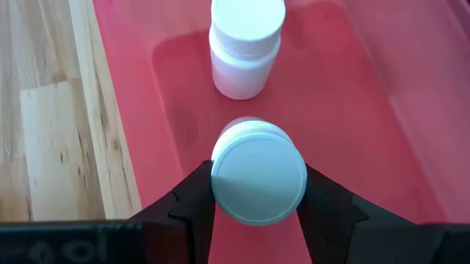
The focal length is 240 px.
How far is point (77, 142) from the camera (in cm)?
16.6
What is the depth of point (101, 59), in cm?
18.1
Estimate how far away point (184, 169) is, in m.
0.165
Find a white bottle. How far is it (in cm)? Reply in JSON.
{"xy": [247, 19], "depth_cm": 11.1}
